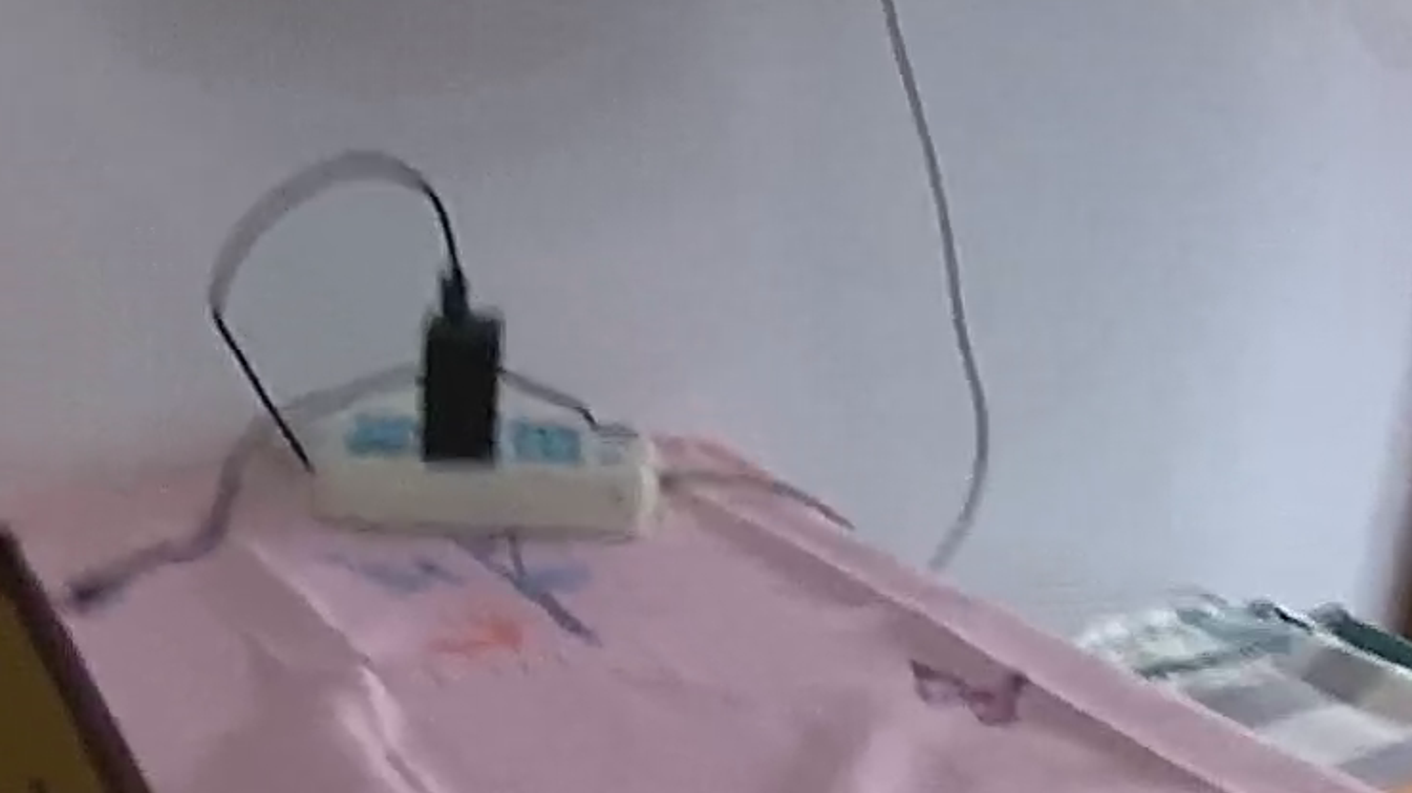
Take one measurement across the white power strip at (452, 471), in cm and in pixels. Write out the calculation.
Real size ≈ 16.6 cm
Endpoints: (313, 466), (661, 481)
Size in pixels = √((661 - 313)² + (481 - 466)²) = 348 px
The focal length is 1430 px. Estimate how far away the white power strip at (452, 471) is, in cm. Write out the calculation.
Depth = focal length × real size / size in pixels = 1430 × 16.6 / 348 = 68.2 cm
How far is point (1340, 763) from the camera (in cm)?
74.6
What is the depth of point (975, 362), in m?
0.99
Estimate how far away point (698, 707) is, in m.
0.50
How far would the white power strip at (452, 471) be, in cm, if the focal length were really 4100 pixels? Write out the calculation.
Depth = focal length × real size / size in pixels = 4100 × 16.6 / 348 = 195.6 cm
